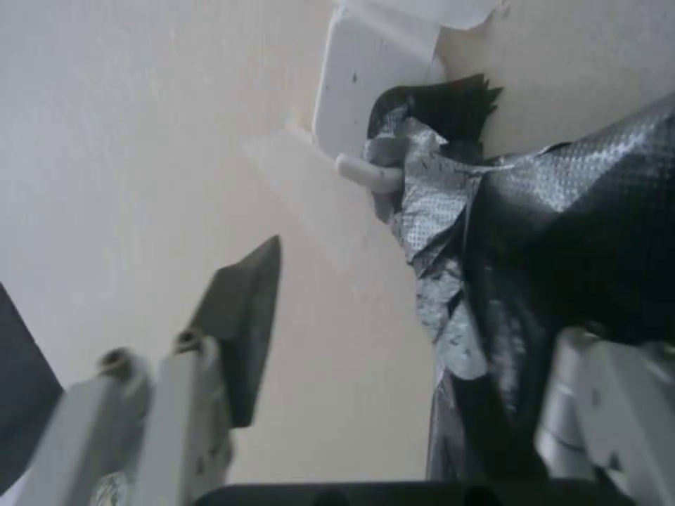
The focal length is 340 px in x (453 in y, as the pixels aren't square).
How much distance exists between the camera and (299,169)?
0.201 m

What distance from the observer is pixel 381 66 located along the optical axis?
140 mm

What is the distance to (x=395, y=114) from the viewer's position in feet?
0.459

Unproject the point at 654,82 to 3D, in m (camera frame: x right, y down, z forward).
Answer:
(0.101, -0.041, 0.108)

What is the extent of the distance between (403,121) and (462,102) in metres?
0.023

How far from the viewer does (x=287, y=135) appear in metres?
0.198

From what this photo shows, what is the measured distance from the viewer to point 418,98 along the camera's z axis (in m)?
0.137

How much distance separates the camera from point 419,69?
134 millimetres

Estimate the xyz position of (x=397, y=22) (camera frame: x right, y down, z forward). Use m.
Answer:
(0.023, -0.068, 0.135)

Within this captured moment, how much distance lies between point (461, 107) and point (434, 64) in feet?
0.054

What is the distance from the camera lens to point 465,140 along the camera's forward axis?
13.8cm

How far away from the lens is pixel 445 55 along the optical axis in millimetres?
136

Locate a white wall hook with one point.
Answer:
(365, 171)
